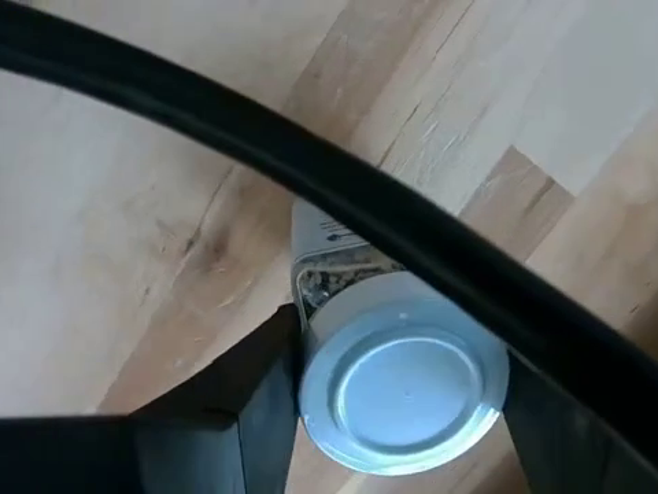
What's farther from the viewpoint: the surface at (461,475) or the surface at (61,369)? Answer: the surface at (461,475)
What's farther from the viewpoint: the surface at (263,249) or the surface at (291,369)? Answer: the surface at (263,249)
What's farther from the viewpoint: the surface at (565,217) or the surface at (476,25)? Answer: the surface at (565,217)
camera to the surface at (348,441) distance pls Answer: 8.7 centimetres
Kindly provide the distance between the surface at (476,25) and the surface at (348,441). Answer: 15.7 centimetres
